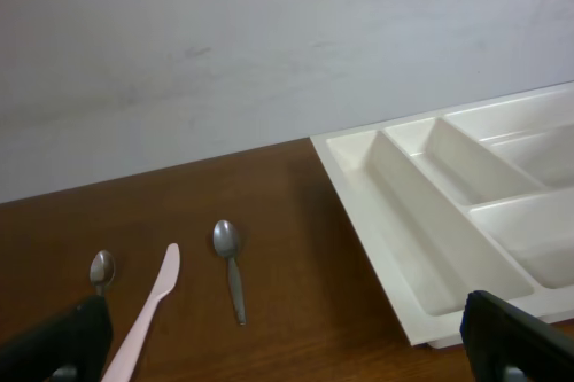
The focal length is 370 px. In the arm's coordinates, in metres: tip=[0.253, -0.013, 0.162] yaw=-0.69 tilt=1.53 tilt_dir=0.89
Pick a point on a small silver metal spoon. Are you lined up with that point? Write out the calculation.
Small silver metal spoon: pixel (102, 264)
Spot straight below the gripper: below the picture
Gap right in the picture ≈ -0.232 m
Gap up in the picture ≈ 0.238 m
Picture right, in the arm's axes = (cos(yaw), sin(yaw)) = (cos(-0.69), sin(-0.69)) = (0.771, -0.637)
Picture up, in the arm's axes = (-sin(yaw), cos(yaw)) = (0.637, 0.771)
Move = gap right · picture right + gap up · picture up = -0.232 · (0.771, -0.637) + 0.238 · (0.637, 0.771) = (-0.027, 0.331) m
Target = tip + move = (0.253, -0.013) + (-0.027, 0.331) = (0.226, 0.318) m
Length of the move = √((-0.027)² + 0.331²) = 0.332 m
Lined up (within 0.02 m)? 0.332 ≥ 0.02, so no
